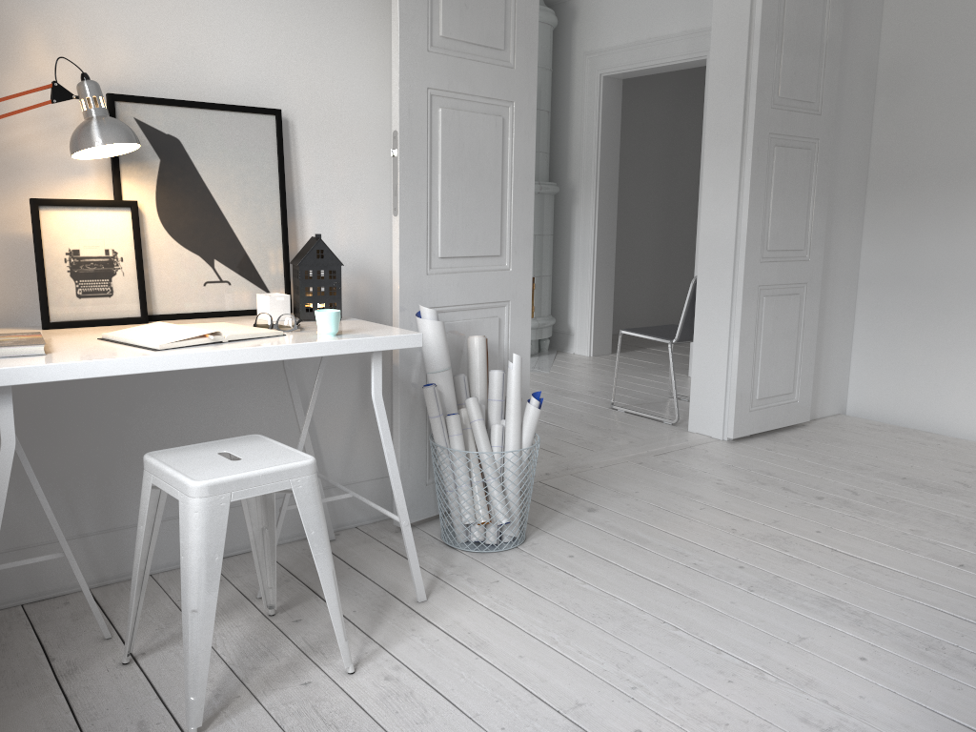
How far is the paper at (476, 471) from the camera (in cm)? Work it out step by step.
Endpoints: (459, 407), (486, 534)
Real size ≈ 43.2 cm
Size in pixels = √((486 - 459)² + (534 - 407)²) = 130 px
Focal length ≈ 850 px
Distance from the camera = focal length · real size / size in pixels = 850 · 43.2 / 130 = 282.5 cm
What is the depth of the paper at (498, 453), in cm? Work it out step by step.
Endpoints: (496, 423), (494, 544)
Real size ≈ 40.8 cm
Size in pixels = √((496 - 494)² + (544 - 423)²) = 121 px
Distance from the camera = focal length · real size / size in pixels = 850 · 40.8 / 121 = 286.6 cm
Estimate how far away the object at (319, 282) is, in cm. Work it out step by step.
Endpoints: (314, 235), (314, 319)
Real size ≈ 24.8 cm
Size in pixels = 319 - 235 = 84 px
Distance from the camera = focal length · real size / size in pixels = 850 · 24.8 / 84 = 251.0 cm
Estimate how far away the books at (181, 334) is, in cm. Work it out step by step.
Endpoints: (101, 335), (280, 335)
Real size ≈ 43.9 cm
Size in pixels = 280 - 101 = 179 px
Distance from the camera = focal length · real size / size in pixels = 850 · 43.9 / 179 = 208.5 cm
